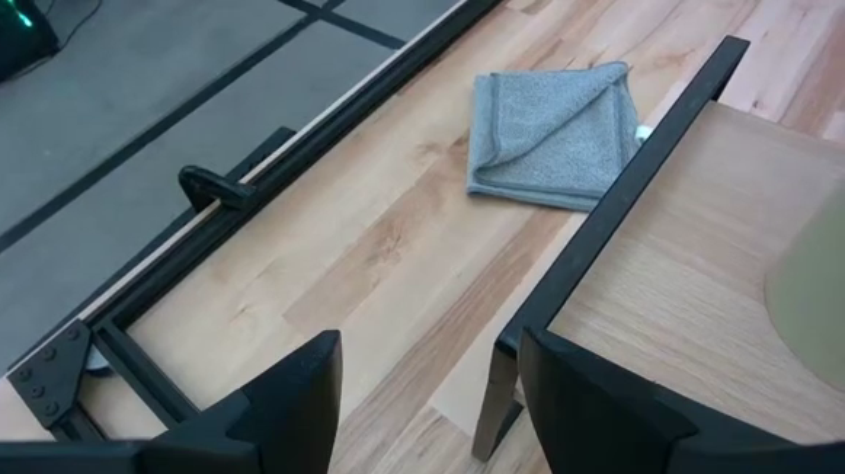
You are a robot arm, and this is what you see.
[request] Before grasping the grey cloth at 556,118, does the gripper need to go left? Answer yes or no.
[reply] no
[request] In the end effector frame, what up/down move lines me up with the grey cloth at 556,118 in cm?
[reply] up 3.6 centimetres
[request] How far does the TCP still need to travel forward to reach the level of the grey cloth at 556,118 in cm?
[reply] 36.1 centimetres
